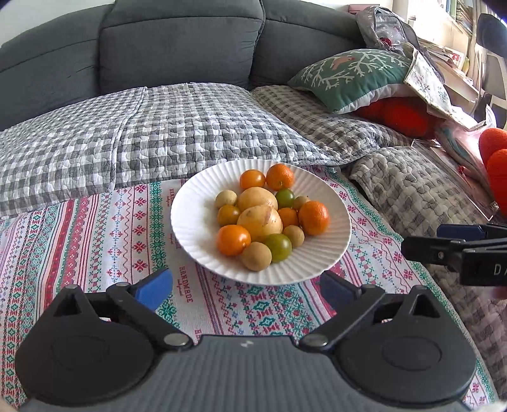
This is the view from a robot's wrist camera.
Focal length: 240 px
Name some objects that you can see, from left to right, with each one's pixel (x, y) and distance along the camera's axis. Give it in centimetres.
gray checkered quilt: [132, 137], 35.6 cm
white plate: [194, 213], 27.9 cm
orange tomato: [232, 240], 22.7 cm
orange tomato: [250, 178], 30.9 cm
yellow potato: [251, 197], 28.1 cm
yellow potato: [260, 221], 24.3 cm
orange tomato: [279, 177], 30.6 cm
green tomato: [280, 246], 22.9 cm
green tomato: [285, 198], 29.7 cm
orange tomato: [289, 216], 27.1 cm
orange tomato: [314, 217], 25.2 cm
gray checkered quilt: [341, 136], 42.3 cm
green pillow: [347, 82], 44.0 cm

